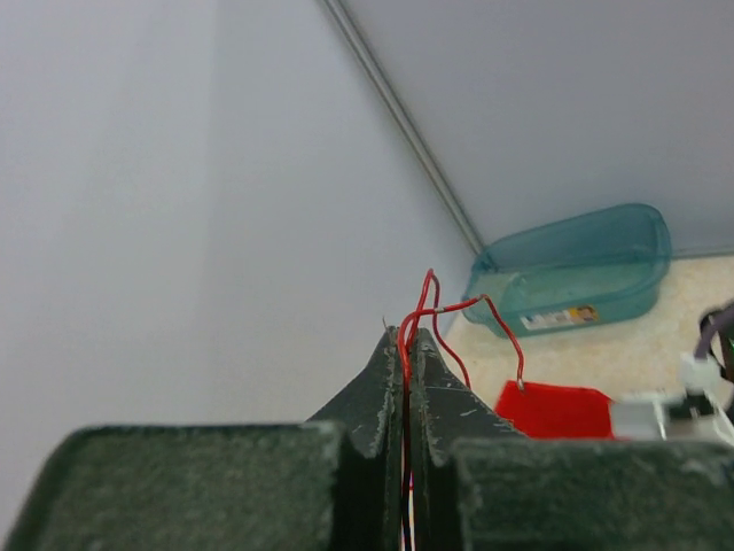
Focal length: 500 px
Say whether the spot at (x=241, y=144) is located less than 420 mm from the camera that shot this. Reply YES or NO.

NO

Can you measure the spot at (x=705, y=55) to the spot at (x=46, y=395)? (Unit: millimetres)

969 mm

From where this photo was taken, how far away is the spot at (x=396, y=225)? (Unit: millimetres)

1005 mm

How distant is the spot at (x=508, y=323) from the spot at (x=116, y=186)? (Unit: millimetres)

644 mm

